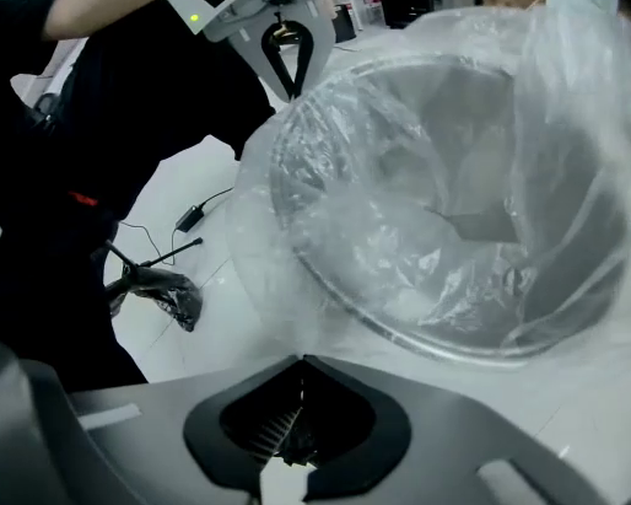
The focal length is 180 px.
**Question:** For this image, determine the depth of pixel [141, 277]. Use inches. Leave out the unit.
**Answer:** 13.8

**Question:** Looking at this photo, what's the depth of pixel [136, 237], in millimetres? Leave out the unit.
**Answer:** 774

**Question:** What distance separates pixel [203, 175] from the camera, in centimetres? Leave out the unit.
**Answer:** 72.2

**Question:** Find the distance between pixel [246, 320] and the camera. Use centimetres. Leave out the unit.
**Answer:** 41.5

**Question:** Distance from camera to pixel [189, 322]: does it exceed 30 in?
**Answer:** no

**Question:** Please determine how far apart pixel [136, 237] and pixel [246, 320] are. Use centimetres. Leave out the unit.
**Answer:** 92.8

